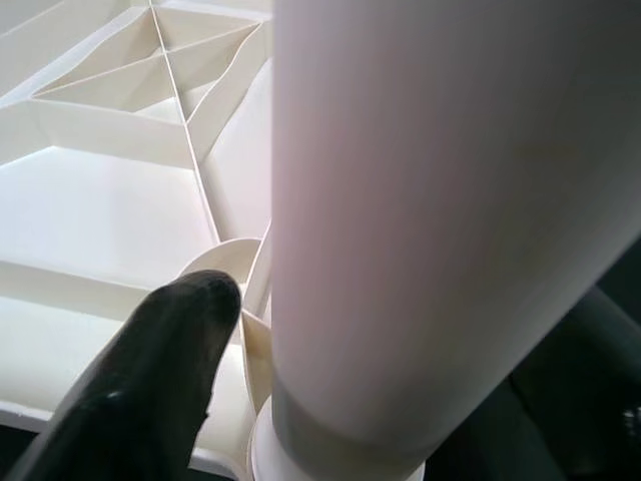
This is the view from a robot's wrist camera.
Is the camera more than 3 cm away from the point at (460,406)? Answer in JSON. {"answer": true}
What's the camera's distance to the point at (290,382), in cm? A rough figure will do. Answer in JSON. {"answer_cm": 7}
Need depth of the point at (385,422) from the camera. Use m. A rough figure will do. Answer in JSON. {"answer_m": 0.07}
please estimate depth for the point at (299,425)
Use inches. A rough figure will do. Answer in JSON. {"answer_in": 3}
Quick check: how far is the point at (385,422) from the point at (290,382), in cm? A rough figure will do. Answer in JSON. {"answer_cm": 2}
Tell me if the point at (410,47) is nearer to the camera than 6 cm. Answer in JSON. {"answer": true}
